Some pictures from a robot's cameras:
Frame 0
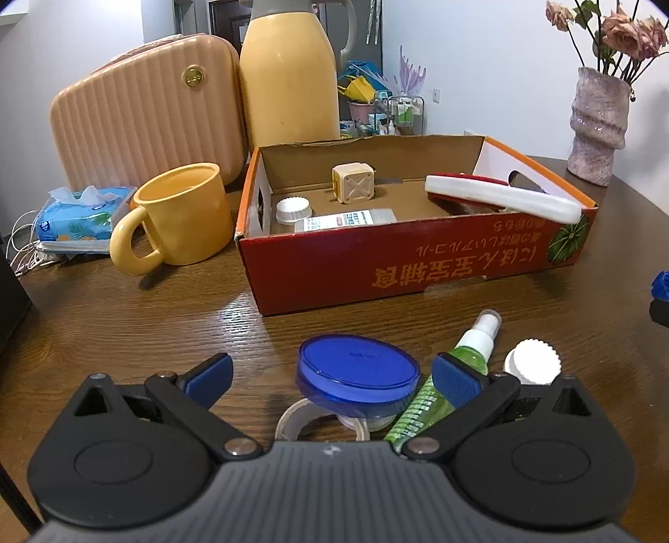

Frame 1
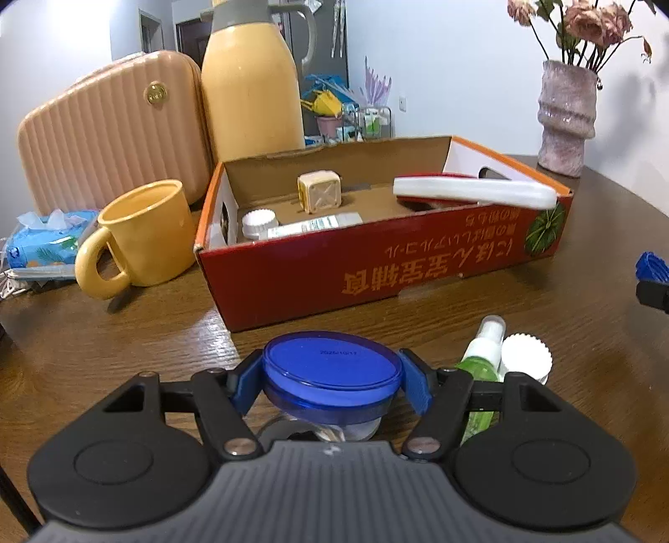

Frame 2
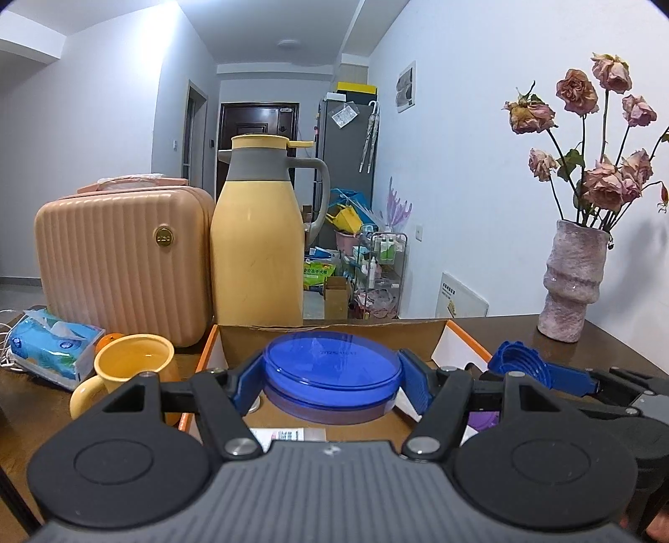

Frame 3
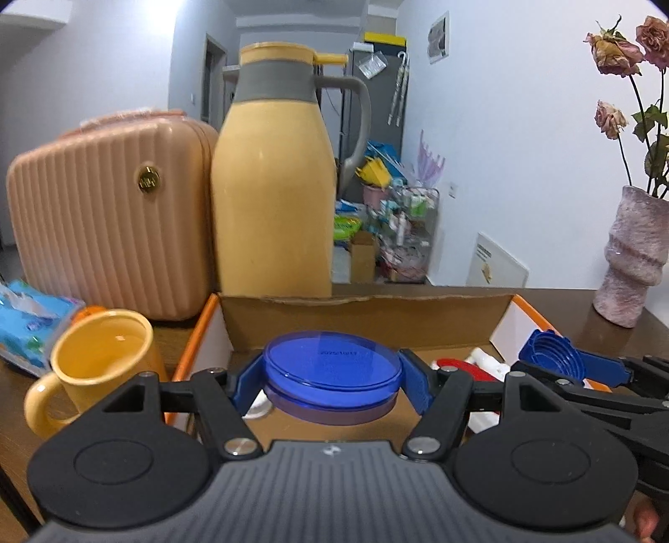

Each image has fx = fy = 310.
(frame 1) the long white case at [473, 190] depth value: 22.0 centimetres
